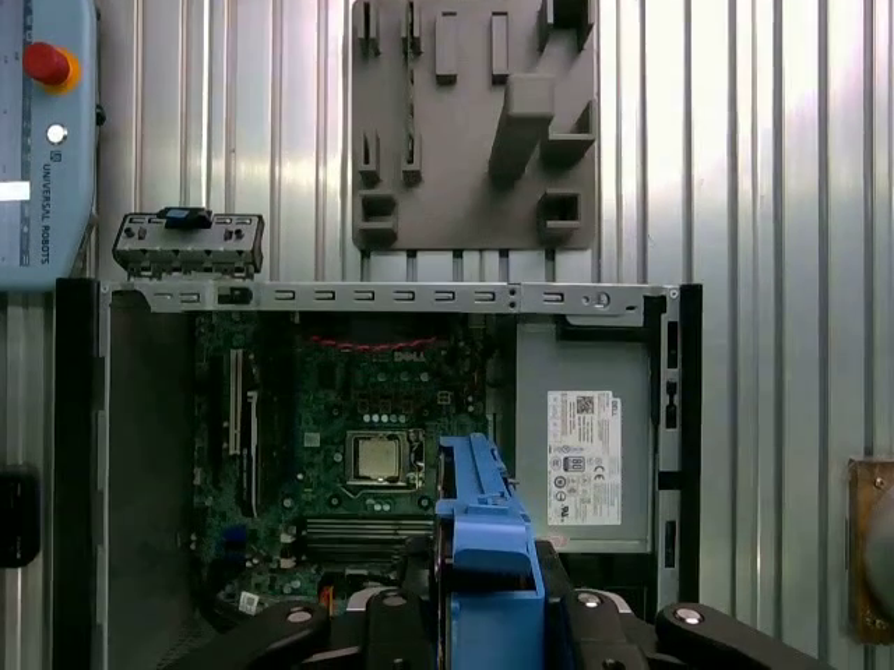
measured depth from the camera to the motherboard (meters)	0.459
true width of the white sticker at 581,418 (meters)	0.042
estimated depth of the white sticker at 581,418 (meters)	0.318
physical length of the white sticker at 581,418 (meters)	0.077
